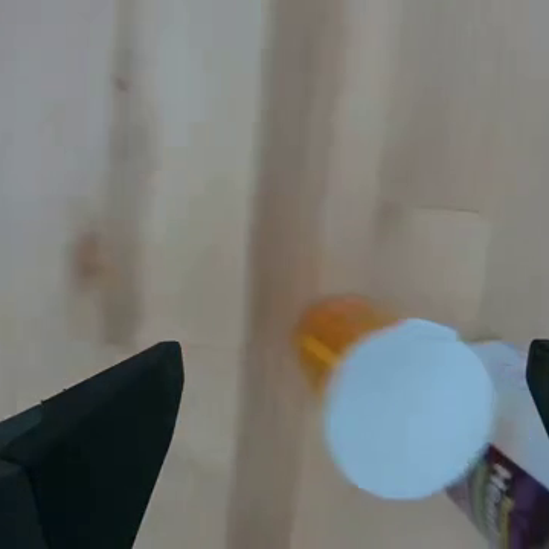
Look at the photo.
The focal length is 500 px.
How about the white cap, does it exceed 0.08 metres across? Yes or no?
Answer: no
